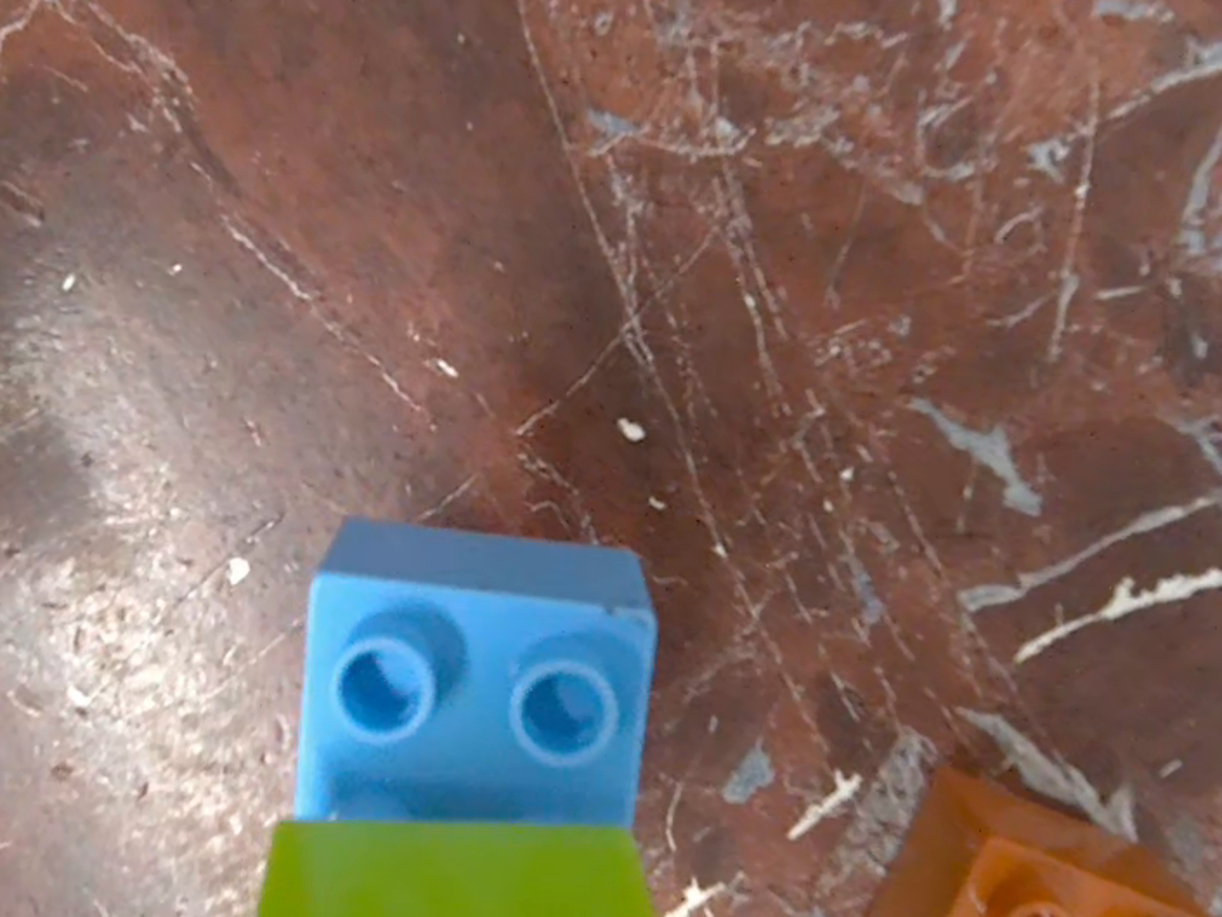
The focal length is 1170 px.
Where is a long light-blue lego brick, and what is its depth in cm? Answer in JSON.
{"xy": [474, 711], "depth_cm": 10.6}
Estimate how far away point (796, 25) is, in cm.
15.0
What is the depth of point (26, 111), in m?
0.159
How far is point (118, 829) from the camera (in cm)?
17.5
